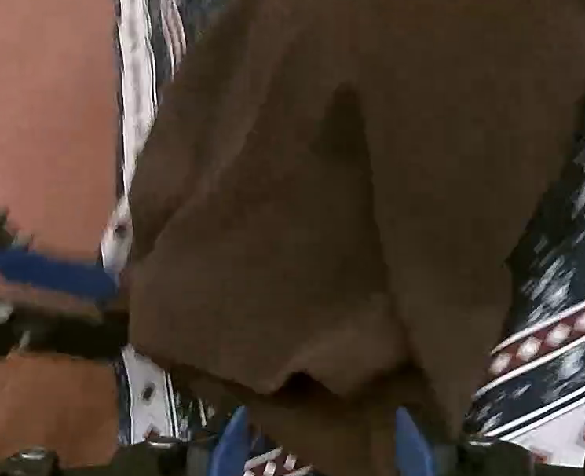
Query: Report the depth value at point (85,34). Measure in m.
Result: 0.445
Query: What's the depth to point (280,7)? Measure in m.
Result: 0.220
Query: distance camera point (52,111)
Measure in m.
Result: 0.401
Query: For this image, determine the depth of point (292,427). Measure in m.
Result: 0.185
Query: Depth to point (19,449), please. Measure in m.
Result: 0.255
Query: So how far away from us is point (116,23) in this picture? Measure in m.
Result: 0.422
